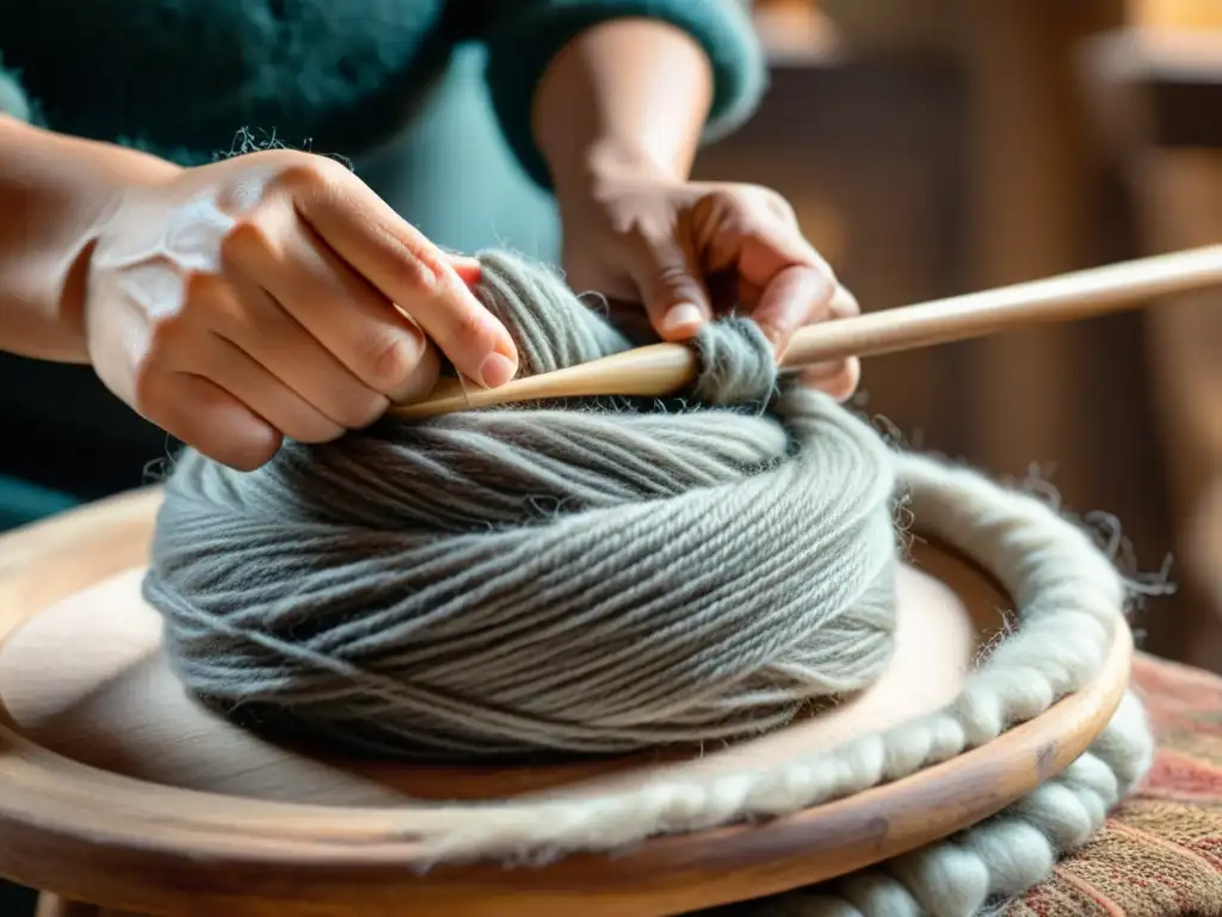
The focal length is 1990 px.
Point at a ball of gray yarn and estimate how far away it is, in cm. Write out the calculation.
Pixel: (542, 559)
Edge pixels: (150, 602), (889, 522)
Apparent size = √((889 - 150)² + (602 - 522)²) = 743 px
True size ≈ 22.0 cm
Depth = focal length · true size / apparent size = 1990 · 22.0 / 743 = 58.9 cm
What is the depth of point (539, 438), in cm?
59.3
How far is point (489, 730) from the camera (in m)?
0.578
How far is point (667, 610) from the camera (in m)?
0.577
